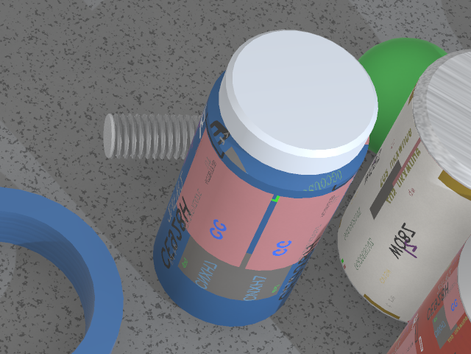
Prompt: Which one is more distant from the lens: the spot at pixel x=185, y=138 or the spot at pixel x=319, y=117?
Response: spot at pixel x=185, y=138

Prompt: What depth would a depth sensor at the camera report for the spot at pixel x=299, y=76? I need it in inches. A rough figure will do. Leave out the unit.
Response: 22

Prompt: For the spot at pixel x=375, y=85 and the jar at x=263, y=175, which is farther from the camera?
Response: spot at pixel x=375, y=85

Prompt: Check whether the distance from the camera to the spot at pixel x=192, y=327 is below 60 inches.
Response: yes

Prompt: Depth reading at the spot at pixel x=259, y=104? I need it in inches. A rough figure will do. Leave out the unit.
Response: 21

